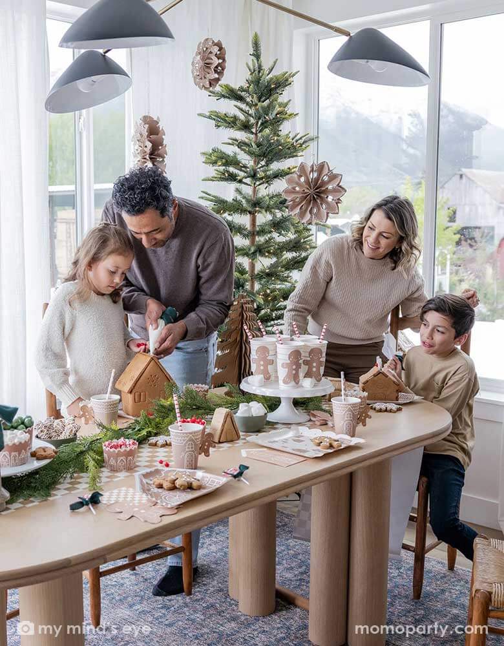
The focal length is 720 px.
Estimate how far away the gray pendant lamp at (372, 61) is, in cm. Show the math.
Endpoints: (328, 63), (429, 80)
Actual span ≈ 30.3 cm
Span in pixels = sqrt((429 - 328)^2 + (80 - 63)^2) = 102 px
Depth = focal length * actual span / span in pixels = 720 * 30.3 / 102 = 213.9 cm
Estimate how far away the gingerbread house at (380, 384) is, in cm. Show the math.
Endpoints: (372, 367), (397, 400)
Actual span ≈ 13.8 cm
Span in pixels = sqrt((397 - 372)^2 + (400 - 367)^2) = 41 px
Depth = focal length * actual span / span in pixels = 720 * 13.8 / 41 = 242.3 cm
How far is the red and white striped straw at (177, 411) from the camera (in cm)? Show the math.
Endpoints: (175, 392), (179, 430)
Actual span ≈ 9.3 cm
Span in pixels = sqrt((179 - 175)^2 + (430 - 392)^2) = 38 px
Depth = focal length * actual span / span in pixels = 720 * 9.3 / 38 = 176.2 cm
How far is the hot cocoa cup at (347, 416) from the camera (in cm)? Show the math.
Endpoints: (346, 396), (346, 435)
Actual span ≈ 11.0 cm
Span in pixels = 435 - 396 = 39 px
Depth = focal length * actual span / span in pixels = 720 * 11.0 / 39 = 203.1 cm
